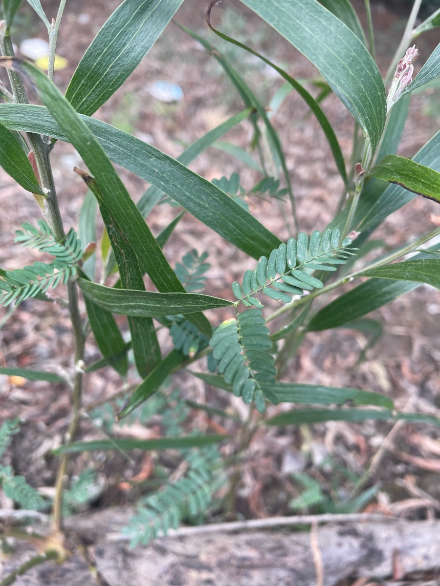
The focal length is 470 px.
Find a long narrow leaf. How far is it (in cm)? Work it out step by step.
Location: (247, 102)
Edge pixels: (181, 24), (293, 211)
Apparent size = √((293 − 181)² + (211 − 24)²) = 218 px
Physical size ≈ 11.8 cm
Depth = focal length × physical size / apparent size = 470 × 11.8 / 218 = 25.4 cm
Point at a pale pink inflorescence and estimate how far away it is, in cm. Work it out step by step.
Location: (402, 76)
Edge pixels: (387, 110), (414, 45)
Apparent size = √((414 − 387)² + (110 − 45)²) = 70 px
Physical size ≈ 2.6 cm
Depth = focal length × physical size / apparent size = 470 × 2.6 / 70 = 17.5 cm
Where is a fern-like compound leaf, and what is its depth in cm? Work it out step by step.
Location: (295, 267)
Edge pixels: (236, 297), (349, 238)
Apparent size = √((349 − 236)² + (297 − 238)²) = 127 px
Physical size ≈ 5.0 cm
Depth = focal length × physical size / apparent size = 470 × 5.0 / 127 = 18.5 cm
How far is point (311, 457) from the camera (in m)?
0.408
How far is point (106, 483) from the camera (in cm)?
36.8
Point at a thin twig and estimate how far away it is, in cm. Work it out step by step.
Location: (266, 524)
Edge pixels: (106, 536), (393, 517)
Apparent size = √((393 − 106)² + (536 − 517)²) = 288 px
Physical size ≈ 19.7 cm
Depth = focal length × physical size / apparent size = 470 × 19.7 / 288 = 32.1 cm
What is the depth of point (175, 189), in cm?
18.1
